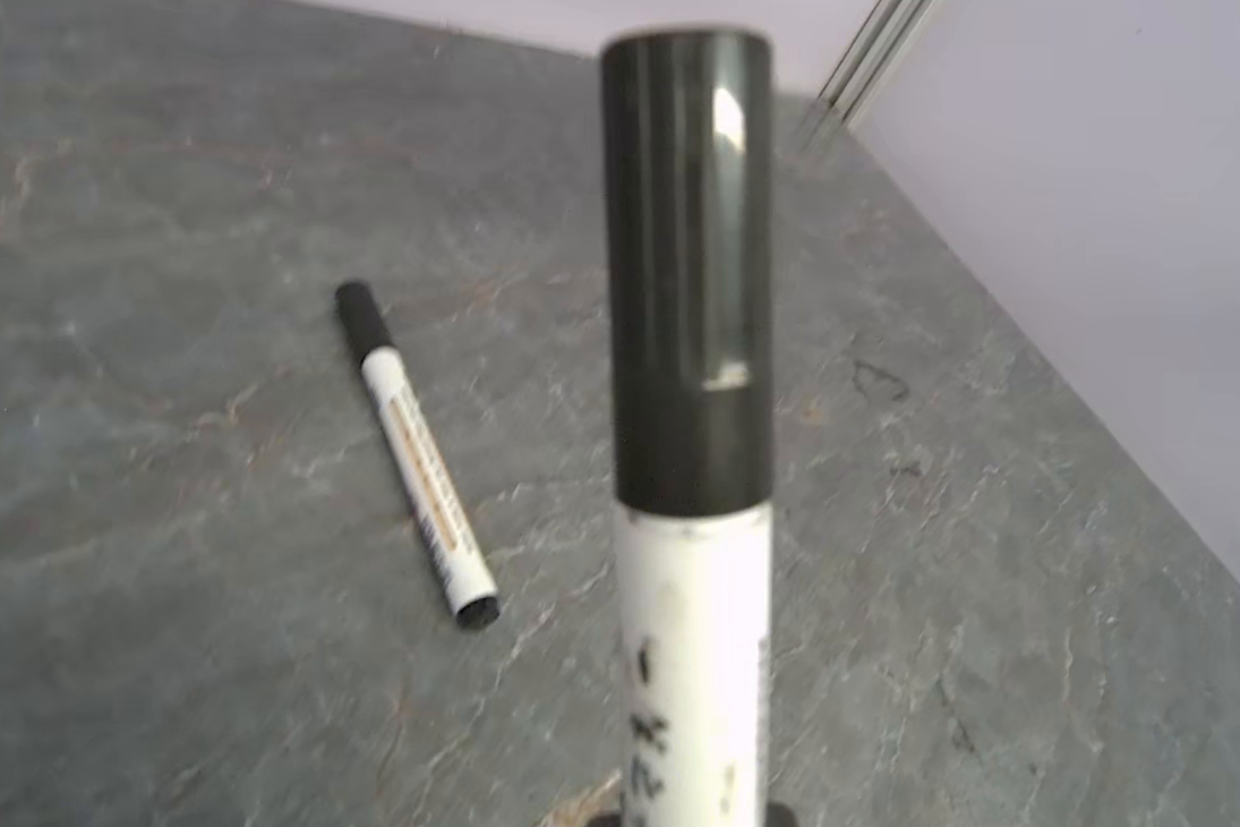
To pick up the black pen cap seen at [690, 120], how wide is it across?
Around 1.2 cm, I'd say.
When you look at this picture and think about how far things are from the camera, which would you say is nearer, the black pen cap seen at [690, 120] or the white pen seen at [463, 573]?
That would be the black pen cap.
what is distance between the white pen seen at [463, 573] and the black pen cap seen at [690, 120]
Around 20.9 cm.
